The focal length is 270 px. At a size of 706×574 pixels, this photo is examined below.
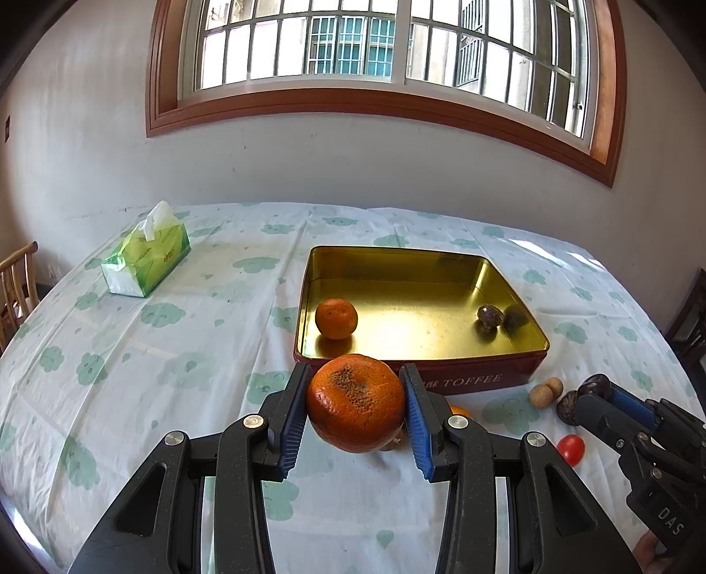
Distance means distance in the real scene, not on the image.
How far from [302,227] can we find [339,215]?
9.5 cm

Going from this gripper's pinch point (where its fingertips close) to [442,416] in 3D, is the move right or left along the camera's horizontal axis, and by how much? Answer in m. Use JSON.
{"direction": "right", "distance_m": 0.031}

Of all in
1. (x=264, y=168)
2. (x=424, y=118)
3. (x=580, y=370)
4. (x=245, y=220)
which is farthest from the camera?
(x=264, y=168)

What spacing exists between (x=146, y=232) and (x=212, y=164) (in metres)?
0.465

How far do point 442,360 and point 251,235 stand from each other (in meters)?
0.389

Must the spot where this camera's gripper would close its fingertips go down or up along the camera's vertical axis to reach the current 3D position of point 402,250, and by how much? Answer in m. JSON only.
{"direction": "up", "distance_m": 0.096}

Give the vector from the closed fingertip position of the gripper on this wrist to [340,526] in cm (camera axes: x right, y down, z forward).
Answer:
(-0.9, 11.4, 0.1)

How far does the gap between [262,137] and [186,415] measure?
0.676 meters

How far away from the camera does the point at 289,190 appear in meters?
0.684

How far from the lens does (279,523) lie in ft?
0.421

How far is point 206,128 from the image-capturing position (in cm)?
56.8

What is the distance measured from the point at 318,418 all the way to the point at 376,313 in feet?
0.706

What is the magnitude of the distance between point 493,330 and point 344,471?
0.768 ft

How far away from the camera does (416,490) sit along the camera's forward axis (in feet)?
0.507

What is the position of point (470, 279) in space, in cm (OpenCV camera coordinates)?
(16.3, -2.8, 35.8)

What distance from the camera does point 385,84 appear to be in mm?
571

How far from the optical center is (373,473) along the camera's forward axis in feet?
0.543

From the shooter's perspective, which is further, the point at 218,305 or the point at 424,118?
the point at 424,118

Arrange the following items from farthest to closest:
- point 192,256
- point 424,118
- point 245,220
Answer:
point 424,118, point 245,220, point 192,256

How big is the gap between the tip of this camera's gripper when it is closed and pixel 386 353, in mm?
134

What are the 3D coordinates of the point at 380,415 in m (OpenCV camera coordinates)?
(0.009, 0.042, 0.092)

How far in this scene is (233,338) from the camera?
25.7 centimetres

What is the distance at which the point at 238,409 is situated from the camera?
0.196 m

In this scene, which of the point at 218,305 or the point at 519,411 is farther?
the point at 218,305

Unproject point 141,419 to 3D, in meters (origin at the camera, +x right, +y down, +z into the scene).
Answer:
(-0.187, 0.105, 0.166)

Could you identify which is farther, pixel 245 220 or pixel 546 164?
pixel 546 164

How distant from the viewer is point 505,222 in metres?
0.690
